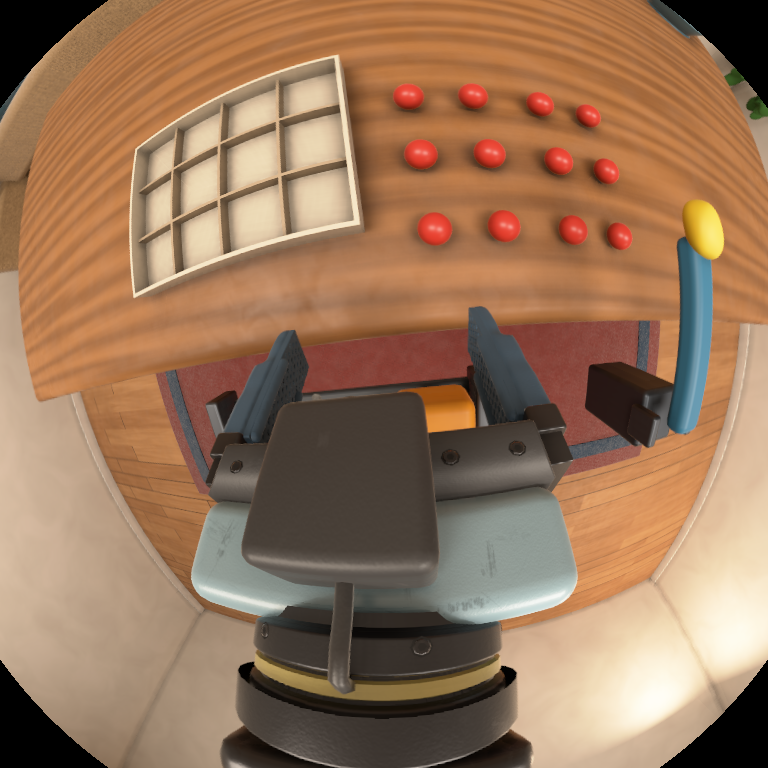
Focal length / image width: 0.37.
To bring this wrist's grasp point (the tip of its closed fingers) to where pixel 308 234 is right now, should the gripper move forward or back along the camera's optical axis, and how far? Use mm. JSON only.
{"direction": "forward", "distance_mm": 39}

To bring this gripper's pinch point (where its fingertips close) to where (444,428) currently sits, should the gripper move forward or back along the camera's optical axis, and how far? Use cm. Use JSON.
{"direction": "forward", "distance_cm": 2.0}

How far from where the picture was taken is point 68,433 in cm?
111.9

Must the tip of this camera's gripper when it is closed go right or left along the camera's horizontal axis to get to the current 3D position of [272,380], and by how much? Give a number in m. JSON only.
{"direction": "left", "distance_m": 0.049}

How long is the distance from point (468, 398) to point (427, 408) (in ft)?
0.093

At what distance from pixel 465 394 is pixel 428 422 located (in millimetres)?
33

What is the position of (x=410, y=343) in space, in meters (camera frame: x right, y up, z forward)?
(0.094, 0.144, 1.003)

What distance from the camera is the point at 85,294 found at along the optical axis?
24.7 cm

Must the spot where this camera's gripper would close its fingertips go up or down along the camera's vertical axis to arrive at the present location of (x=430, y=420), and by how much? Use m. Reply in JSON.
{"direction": "down", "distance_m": 0.048}

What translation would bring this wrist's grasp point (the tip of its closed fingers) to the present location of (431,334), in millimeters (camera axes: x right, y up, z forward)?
(168, 149, 832)

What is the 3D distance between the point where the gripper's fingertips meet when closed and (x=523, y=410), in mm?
90

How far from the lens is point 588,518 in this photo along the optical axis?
123.3cm

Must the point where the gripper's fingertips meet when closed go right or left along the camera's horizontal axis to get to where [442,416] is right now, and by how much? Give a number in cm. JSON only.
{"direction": "right", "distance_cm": 3.7}

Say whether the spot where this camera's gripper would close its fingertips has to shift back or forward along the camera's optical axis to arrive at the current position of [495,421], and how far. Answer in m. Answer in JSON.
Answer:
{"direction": "back", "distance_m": 0.044}

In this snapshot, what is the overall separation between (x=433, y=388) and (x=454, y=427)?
3.8 centimetres

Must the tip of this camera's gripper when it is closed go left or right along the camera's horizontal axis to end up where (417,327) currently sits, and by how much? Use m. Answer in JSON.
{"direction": "right", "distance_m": 0.030}

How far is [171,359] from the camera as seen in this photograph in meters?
0.267

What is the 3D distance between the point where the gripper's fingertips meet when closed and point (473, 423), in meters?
0.080

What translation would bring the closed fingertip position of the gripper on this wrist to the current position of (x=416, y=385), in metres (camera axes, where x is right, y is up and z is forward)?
(0.028, -0.027, 0.087)

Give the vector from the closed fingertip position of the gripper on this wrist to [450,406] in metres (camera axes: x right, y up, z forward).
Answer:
(0.042, -0.040, 0.018)
